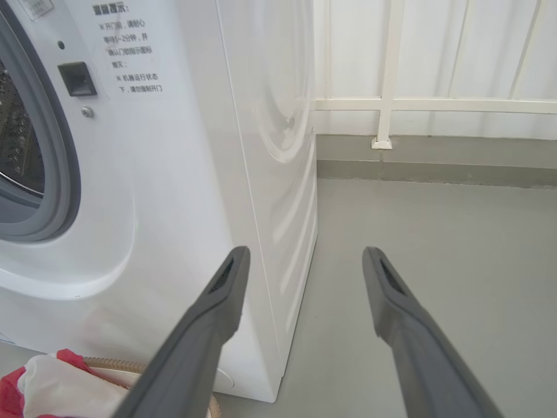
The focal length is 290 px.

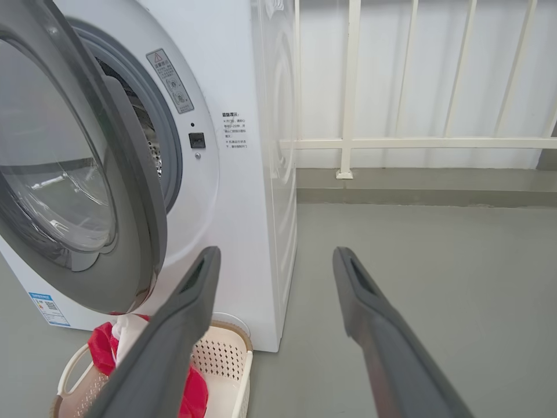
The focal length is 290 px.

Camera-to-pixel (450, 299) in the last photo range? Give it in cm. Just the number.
73.3

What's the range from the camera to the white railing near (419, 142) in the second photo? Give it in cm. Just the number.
117.4

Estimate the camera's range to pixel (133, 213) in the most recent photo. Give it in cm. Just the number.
27.9

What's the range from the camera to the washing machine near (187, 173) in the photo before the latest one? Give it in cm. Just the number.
19.6

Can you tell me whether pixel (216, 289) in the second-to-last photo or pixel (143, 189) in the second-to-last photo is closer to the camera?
pixel (216, 289) in the second-to-last photo

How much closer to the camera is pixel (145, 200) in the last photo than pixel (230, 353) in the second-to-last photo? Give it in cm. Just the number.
4.8

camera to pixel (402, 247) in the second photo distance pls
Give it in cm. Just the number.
94.7

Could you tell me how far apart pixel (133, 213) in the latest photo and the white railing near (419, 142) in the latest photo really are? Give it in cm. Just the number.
118.0

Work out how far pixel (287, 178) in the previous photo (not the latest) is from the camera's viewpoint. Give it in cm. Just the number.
37.7

